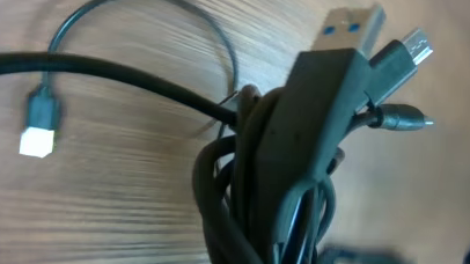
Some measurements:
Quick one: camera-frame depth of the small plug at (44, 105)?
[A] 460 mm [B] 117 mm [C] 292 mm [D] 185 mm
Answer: D
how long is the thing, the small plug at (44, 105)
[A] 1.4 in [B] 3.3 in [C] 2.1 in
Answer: A
